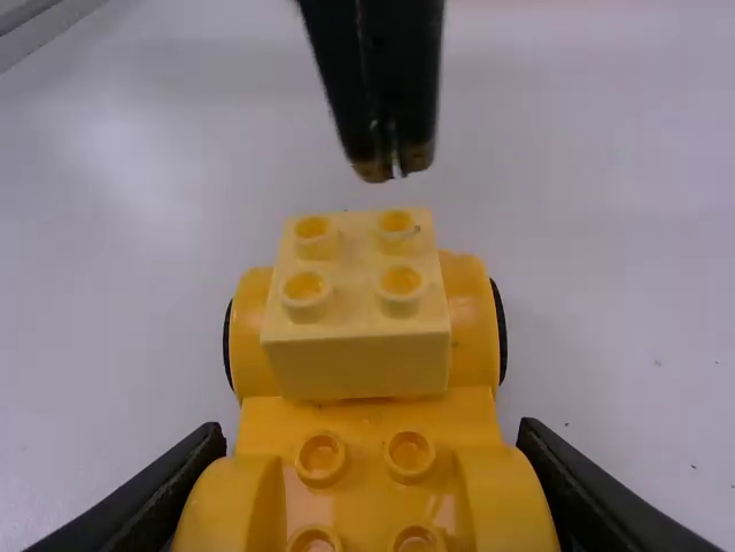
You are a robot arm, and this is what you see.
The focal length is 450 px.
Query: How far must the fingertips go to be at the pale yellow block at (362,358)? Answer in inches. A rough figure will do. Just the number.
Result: 1
